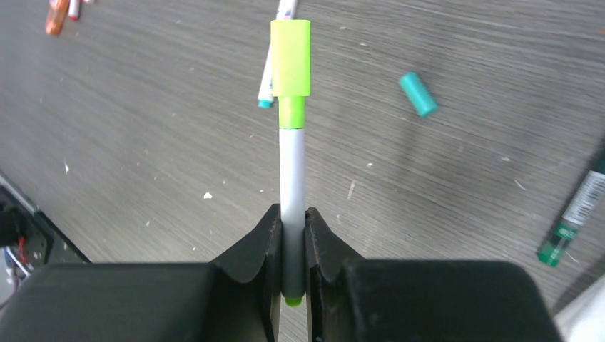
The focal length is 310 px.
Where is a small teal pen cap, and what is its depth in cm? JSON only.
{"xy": [414, 89], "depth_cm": 20.6}
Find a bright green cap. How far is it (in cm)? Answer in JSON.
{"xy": [290, 31], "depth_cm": 9.8}
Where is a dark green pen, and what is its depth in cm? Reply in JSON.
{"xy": [581, 206], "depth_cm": 16.9}
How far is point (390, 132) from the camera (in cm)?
22.5
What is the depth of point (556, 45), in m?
0.177
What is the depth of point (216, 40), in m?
0.296
